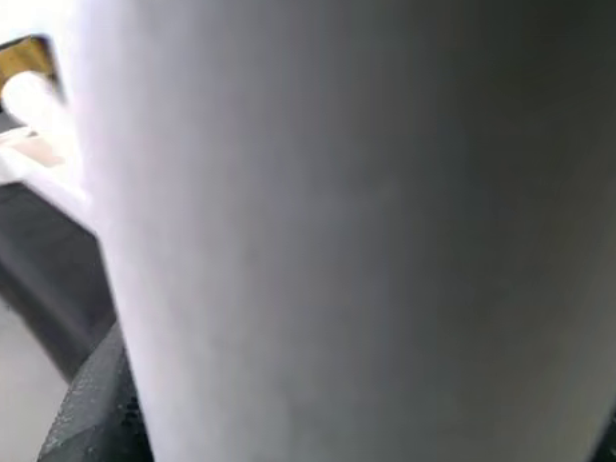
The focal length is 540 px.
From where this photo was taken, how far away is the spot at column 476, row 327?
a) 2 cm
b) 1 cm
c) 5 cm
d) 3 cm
c
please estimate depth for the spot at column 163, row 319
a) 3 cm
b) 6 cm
b
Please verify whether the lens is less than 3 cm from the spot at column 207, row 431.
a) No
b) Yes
a
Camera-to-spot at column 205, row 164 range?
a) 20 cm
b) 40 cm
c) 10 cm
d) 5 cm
d
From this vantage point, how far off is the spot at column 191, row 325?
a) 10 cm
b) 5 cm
b
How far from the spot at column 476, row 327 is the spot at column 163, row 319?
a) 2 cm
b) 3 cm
b
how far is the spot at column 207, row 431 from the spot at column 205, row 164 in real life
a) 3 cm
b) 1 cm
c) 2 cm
a
